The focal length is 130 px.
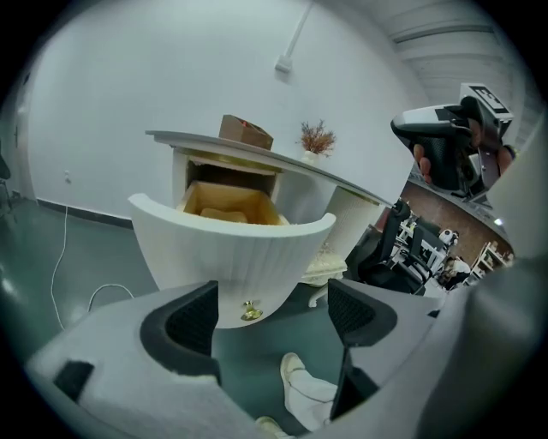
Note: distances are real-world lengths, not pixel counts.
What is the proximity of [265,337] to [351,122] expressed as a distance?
1.52 metres

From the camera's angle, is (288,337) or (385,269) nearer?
(288,337)

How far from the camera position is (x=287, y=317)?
0.64m

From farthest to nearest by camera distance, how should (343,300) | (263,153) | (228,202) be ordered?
1. (228,202)
2. (263,153)
3. (343,300)

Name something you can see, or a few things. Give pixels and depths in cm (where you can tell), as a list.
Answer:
- box (245, 132): 42.8 cm
- drawer (232, 249)

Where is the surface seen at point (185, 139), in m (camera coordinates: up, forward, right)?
(0.132, 0.171, -0.147)

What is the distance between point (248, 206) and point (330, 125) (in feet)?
2.83

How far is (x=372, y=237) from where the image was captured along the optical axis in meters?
1.41

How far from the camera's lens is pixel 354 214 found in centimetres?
62.5

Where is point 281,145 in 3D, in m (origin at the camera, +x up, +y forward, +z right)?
(0.479, 0.779, 0.051)

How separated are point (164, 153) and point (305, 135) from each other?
34.21 inches

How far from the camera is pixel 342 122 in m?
0.76

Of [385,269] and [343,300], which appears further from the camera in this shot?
[385,269]

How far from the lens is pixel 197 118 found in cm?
57.5

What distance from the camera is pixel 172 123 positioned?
540 millimetres

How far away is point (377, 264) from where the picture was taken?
0.99 metres

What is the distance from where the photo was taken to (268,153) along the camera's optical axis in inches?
8.63

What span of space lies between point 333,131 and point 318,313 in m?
1.27
